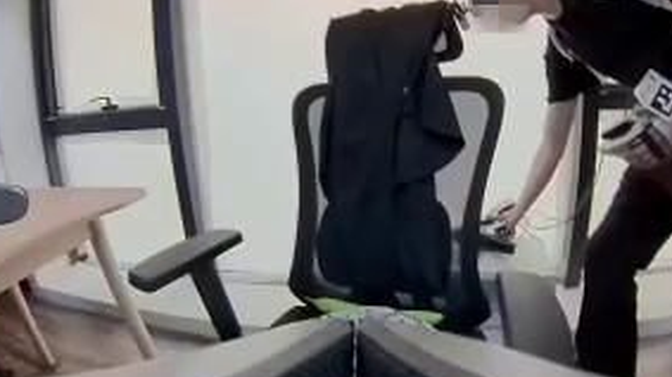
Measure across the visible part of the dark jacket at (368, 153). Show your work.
Real size ≈ 29.8 cm
Endpoints: (321, 152), (454, 155)
Size in the image = sqrt((454 - 321)^2 + (155 - 152)^2) = 133 px
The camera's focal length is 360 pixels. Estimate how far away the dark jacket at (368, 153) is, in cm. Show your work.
Distance from the camera = focal length * real size / size in the image = 360 * 29.8 / 133 = 80.7 cm
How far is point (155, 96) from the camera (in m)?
1.463
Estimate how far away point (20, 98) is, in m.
1.442
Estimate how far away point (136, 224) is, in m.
1.576
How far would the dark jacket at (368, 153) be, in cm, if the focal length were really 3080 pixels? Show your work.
Distance from the camera = focal length * real size / size in the image = 3080 * 29.8 / 133 = 690.1 cm
